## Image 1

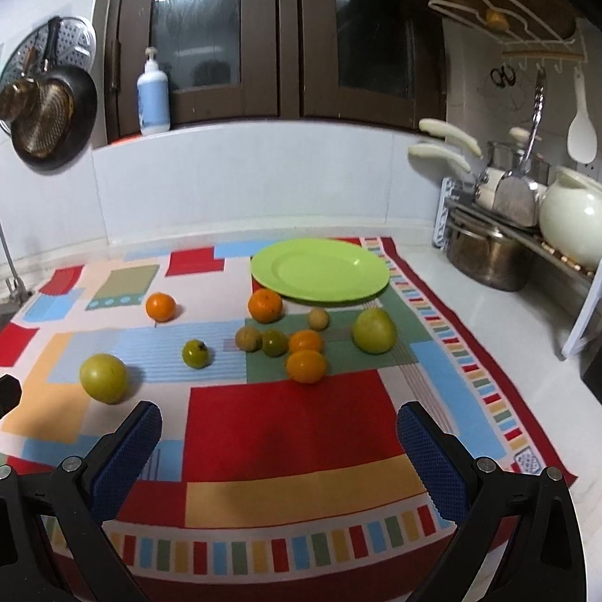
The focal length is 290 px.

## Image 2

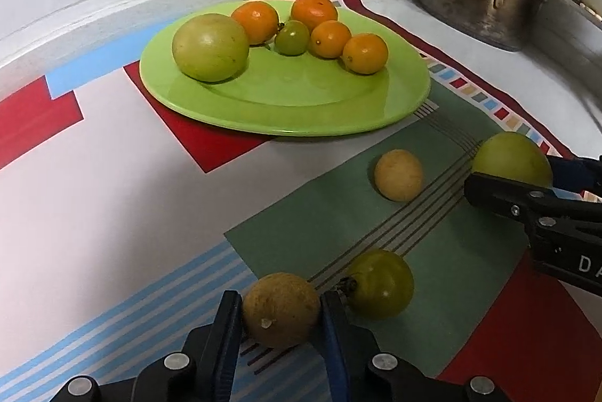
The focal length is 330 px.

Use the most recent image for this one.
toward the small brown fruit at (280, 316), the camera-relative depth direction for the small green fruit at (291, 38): closer
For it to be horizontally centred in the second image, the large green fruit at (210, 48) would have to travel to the right.
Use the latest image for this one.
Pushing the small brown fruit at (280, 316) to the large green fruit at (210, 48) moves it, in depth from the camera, farther
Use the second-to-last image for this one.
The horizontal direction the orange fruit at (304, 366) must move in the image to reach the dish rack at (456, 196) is right.
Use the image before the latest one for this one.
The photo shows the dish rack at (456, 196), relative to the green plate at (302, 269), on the right.
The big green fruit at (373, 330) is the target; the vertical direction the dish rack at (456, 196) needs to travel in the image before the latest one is down.
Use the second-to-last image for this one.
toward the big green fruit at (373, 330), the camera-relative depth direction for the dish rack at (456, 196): closer
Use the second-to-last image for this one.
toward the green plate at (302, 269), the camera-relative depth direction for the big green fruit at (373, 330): farther
